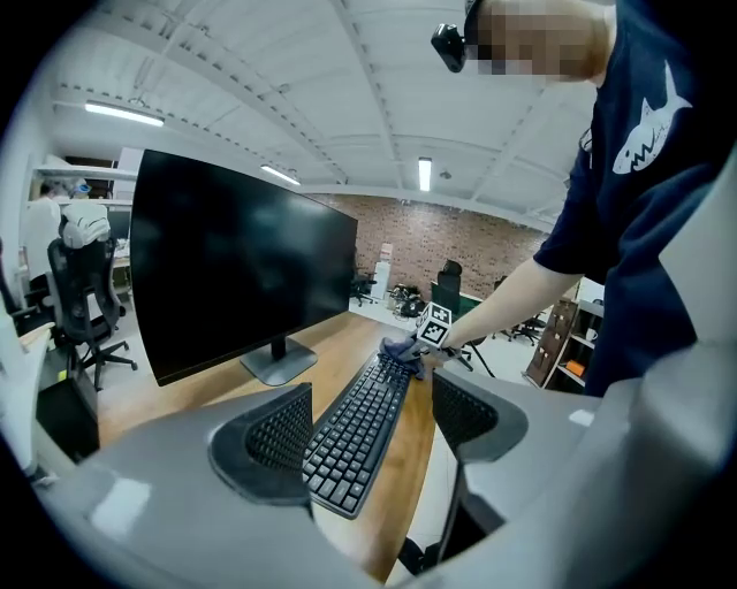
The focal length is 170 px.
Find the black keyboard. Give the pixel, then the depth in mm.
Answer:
(359, 429), 280 mm

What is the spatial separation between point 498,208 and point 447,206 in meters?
1.23

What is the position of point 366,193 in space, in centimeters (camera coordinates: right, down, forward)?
(-8.1, -248.2, 412.5)

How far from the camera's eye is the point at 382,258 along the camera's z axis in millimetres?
4346

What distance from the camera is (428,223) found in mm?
3928

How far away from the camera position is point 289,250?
0.38 meters

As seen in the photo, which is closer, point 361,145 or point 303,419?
point 303,419

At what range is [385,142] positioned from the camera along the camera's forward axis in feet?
6.99

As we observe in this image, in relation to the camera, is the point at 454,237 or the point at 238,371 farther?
the point at 454,237

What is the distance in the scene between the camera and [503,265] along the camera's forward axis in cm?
355.3

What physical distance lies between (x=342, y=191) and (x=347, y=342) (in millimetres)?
4681

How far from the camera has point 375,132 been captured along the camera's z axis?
215.6 cm

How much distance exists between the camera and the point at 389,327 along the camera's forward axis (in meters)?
0.82

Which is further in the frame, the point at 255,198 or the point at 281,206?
the point at 281,206

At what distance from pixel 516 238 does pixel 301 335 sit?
489.1 cm

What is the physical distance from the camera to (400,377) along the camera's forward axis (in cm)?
45.5

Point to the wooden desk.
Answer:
(220, 397)

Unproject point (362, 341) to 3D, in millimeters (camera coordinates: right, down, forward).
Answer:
(-30, 199, 662)

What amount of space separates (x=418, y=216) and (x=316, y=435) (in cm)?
444.1
